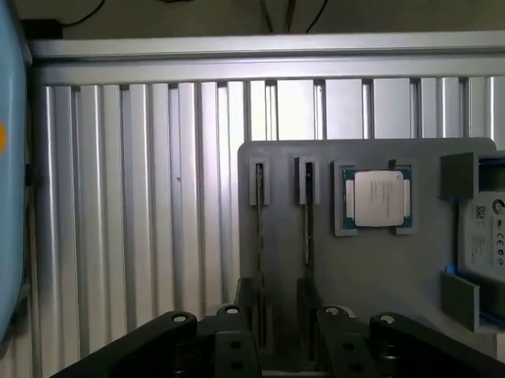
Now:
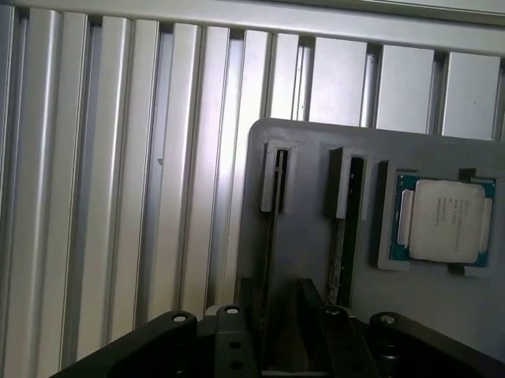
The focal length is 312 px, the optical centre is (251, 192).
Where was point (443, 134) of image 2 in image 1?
[375, 136]
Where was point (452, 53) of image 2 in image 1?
[375, 80]
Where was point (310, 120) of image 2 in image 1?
[279, 137]
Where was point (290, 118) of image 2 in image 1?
[265, 138]
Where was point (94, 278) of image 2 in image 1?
[142, 264]
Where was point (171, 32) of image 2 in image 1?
[176, 89]
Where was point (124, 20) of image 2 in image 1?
[143, 85]
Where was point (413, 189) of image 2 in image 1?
[353, 178]
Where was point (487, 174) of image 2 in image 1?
[404, 162]
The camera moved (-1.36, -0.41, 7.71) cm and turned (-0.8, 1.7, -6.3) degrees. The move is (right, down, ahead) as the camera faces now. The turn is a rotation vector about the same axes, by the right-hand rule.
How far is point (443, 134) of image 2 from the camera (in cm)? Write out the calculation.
Same point in image 1: (375, 136)
Lens distortion: small
With the camera's turn undone = (375, 136) rotated by (0.8, -1.7, 6.3) degrees = (370, 146)
Disparity in x = 370 - 443 = -73 px
Pixels from centre = 370 - 251 = 119 px
Depth = (focal length × move right - pixels from centre × move ahead) / disparity = (312 × (-1.36) - 119 × 7.71) / (-73) = (-424.32 - 917.49) / (-73) = -1341.81 / (-73) = 18.4 cm
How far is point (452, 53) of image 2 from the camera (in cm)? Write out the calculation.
Same point in image 1: (375, 80)
Lens distortion: small
With the camera's turn undone = (375, 80) rotated by (0.8, -1.7, 6.3) degrees = (377, 90)
Disparity in x = 377 - 452 = -75 px
Pixels from centre = 377 - 251 = 126 px
Depth = (focal length × move right - pixels from centre × move ahead) / disparity = (312 × (-1.36) - 126 × 7.71) / (-75) = (-424.32 - 971.46) / (-75) = -1395.78 / (-75) = 18.6 cm
